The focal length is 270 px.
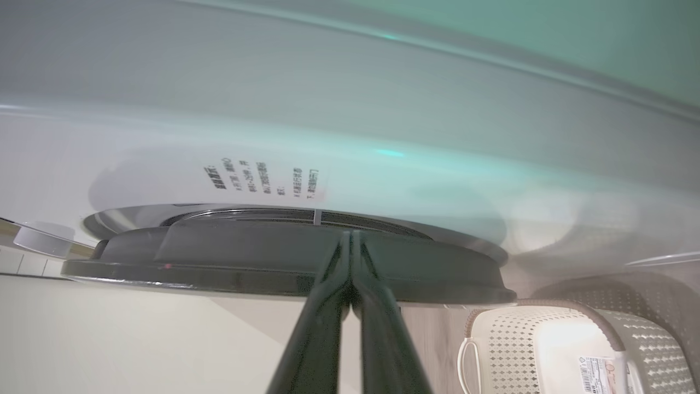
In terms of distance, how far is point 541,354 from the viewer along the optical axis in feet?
1.75

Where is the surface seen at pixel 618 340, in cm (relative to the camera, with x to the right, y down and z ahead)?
(28.9, 13.0, 27.7)

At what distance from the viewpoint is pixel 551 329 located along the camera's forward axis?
516 millimetres

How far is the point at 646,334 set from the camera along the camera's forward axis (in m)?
0.30

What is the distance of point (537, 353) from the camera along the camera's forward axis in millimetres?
542

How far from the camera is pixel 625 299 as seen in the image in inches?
14.13

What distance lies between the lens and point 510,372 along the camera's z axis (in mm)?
538

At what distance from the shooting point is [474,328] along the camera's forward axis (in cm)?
55.2

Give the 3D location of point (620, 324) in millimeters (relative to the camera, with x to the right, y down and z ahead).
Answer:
(311, 121, 297)

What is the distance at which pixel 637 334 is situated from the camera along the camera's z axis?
11.70 inches

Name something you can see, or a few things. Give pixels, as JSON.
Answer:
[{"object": "washing machine door", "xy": [218, 263]}]
